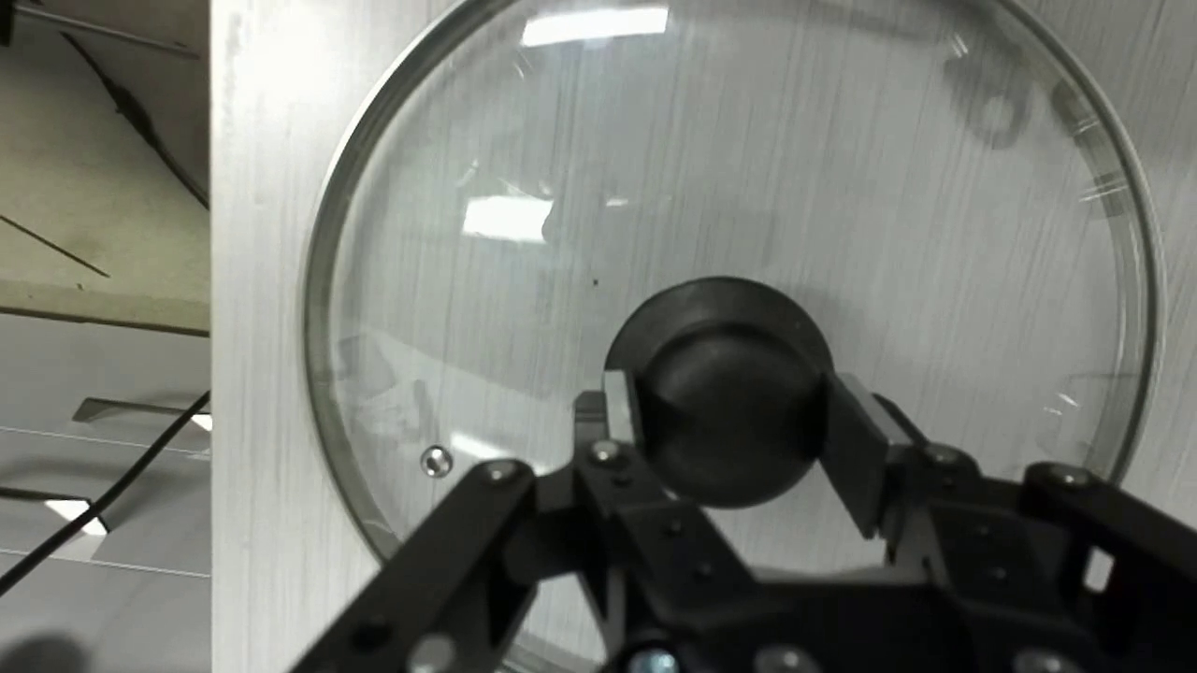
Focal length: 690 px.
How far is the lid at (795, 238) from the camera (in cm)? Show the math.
Physical size ~ 26.1 cm
Edges: (306, 290), (1146, 202)
Apparent size = sqrt((1146 - 306)**2 + (290 - 202)**2) = 845 px
Distance from the camera = focal length * physical size / apparent size = 690 * 26.1 / 845 = 21.3 cm
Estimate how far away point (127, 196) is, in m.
1.16
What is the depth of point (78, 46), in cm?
109.2
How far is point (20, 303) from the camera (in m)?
1.20
